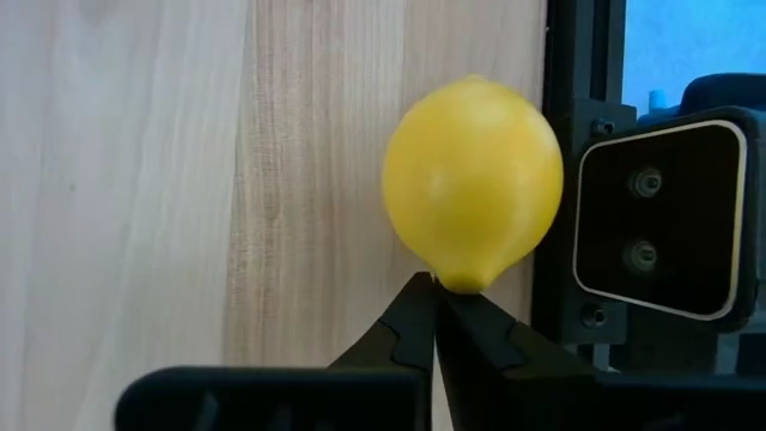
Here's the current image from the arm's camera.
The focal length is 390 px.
<question>Tell me how wide the lemon is. Give it in cm.</question>
<answer>Close to 4.5cm.</answer>
<question>Depth reading at the lemon? Give it in cm.</question>
<answer>It's about 8.5cm away.</answer>
